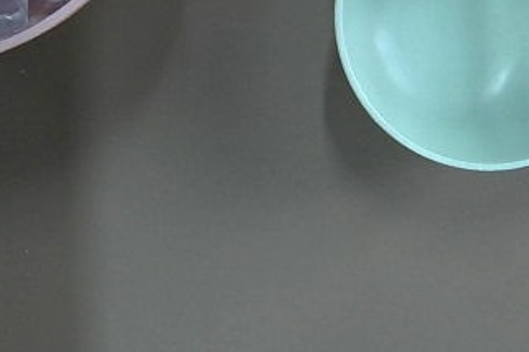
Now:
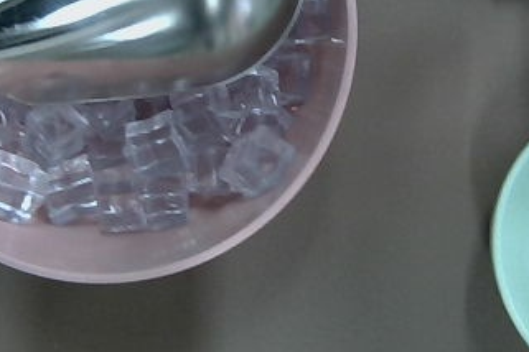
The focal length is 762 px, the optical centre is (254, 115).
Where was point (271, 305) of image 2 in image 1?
[131, 121]
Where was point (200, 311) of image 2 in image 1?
[58, 133]
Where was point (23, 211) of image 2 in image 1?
out of view
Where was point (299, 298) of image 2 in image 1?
[159, 113]
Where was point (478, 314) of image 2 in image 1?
[338, 115]
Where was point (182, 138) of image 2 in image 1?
out of view
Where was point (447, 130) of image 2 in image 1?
out of view
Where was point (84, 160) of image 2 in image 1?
out of view
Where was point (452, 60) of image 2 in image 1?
out of view
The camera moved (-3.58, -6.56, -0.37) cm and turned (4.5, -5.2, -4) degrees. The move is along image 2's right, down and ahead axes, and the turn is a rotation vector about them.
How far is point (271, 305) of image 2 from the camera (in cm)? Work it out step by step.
Match in image 1: (131, 121)
Lens distortion: small
Corrected for the turn = (131, 121) rotated by (-4.5, 5.2, 4) degrees = (199, 174)
Parallax in y = 174 - 305 = -131 px
Pixels from centre = 174 - 115 = 59 px
Depth = (focal length × move down - pixels from centre × move ahead) / parallax = (762 × (-6.56) - 59 × (-0.37)) / (-131) = (-4998.72 - (-21.83)) / (-131) = -4976.89 / (-131) = 38.0 cm
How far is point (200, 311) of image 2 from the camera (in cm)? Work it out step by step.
Match in image 1: (58, 133)
Lens distortion: small
Corrected for the turn = (58, 133) rotated by (-4.5, 5.2, 4) degrees = (127, 181)
Parallax in y = 181 - 311 = -130 px
Pixels from centre = 181 - 115 = 66 px
Depth = (focal length × move down - pixels from centre × move ahead) / parallax = (762 × (-6.56) - 66 × (-0.37)) / (-130) = (-4998.72 - (-24.42)) / (-130) = -4974.3 / (-130) = 38.3 cm
